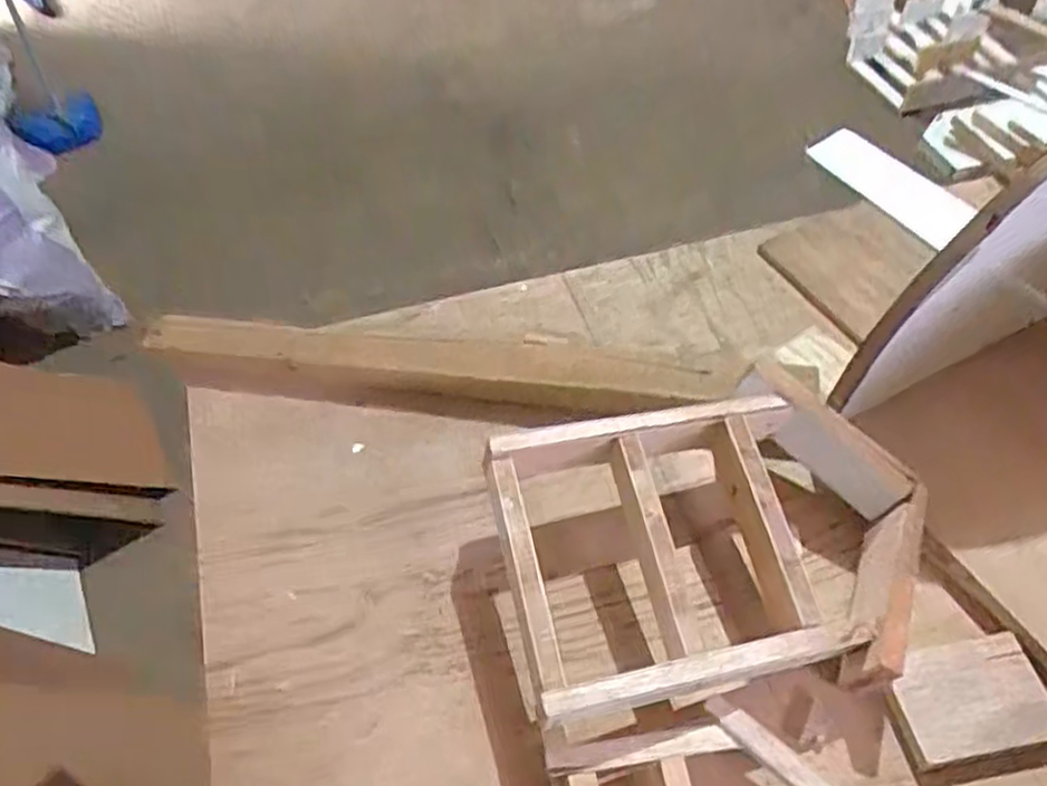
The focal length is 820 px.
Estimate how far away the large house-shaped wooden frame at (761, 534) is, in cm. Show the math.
Endpoints: (505, 578), (927, 495)
Actual span ≈ 34.8 cm
Apparent span = √((927 - 505)² + (578 - 495)²) = 430 px
Distance from the camera = focal length × actual span / apparent span = 820 × 34.8 / 430 = 66.4 cm
